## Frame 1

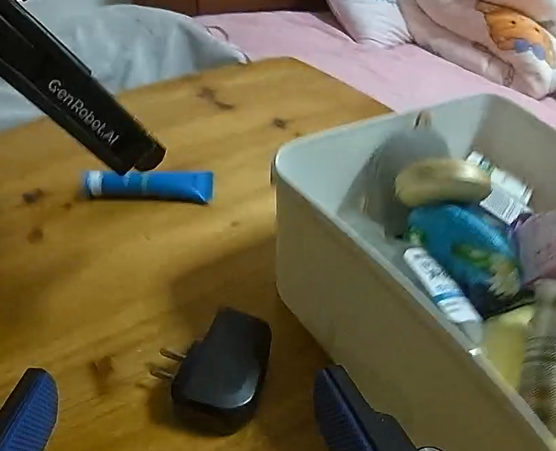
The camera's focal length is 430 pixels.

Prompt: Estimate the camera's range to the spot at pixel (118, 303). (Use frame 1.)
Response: approx. 23.2 cm

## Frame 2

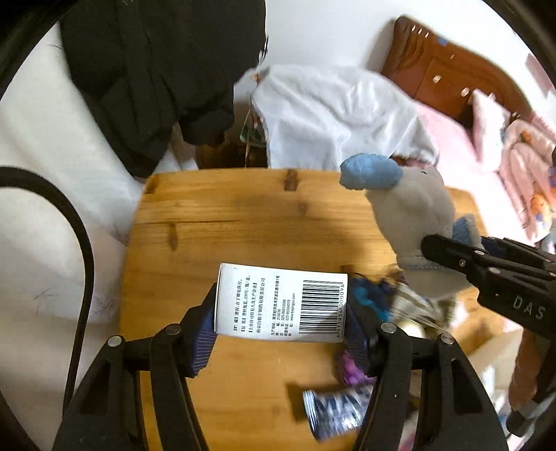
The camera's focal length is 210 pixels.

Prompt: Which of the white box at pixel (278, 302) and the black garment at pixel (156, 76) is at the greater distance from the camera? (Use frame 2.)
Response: the black garment

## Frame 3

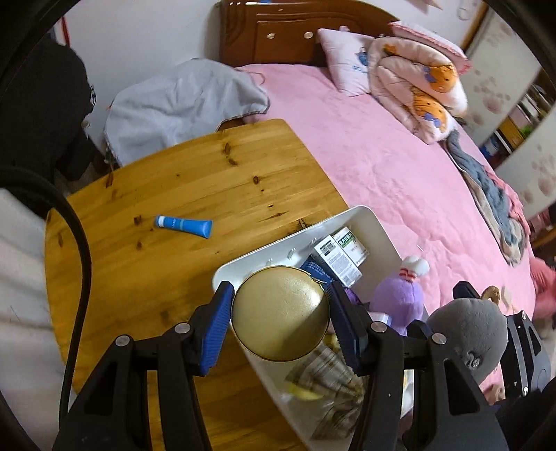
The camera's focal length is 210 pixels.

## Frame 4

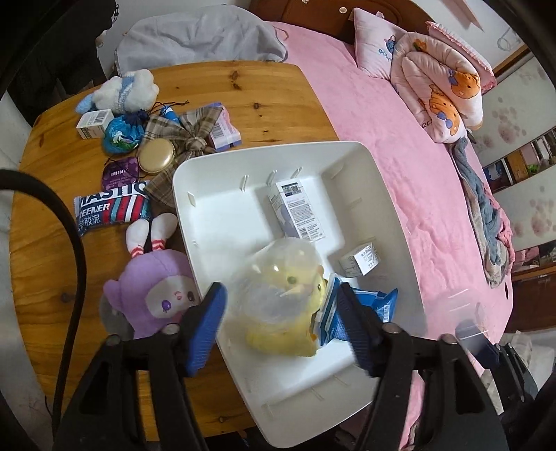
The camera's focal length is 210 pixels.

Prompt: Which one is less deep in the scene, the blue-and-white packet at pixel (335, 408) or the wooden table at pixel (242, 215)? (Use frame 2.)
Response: the blue-and-white packet

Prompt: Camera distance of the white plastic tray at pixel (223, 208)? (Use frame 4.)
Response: approx. 25.3 cm

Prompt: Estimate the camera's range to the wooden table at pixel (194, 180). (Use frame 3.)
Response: approx. 35.8 cm

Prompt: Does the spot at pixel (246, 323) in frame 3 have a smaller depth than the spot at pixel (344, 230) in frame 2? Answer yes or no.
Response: yes

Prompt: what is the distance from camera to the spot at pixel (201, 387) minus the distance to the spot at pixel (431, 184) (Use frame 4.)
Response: approx. -42.3 cm

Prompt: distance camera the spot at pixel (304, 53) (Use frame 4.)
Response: approx. 57.2 cm

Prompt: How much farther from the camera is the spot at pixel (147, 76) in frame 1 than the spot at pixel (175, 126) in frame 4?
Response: 46.8 cm

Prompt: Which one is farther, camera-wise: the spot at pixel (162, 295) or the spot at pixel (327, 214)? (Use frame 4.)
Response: the spot at pixel (327, 214)

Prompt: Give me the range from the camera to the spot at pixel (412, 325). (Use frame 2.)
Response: approx. 19.5 cm

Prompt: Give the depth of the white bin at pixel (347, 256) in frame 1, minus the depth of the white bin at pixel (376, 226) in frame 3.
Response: -11.3 cm

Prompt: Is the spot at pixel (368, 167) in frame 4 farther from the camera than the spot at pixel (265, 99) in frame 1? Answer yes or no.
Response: no

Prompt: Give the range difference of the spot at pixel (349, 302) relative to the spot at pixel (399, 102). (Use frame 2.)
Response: approx. -37.6 cm

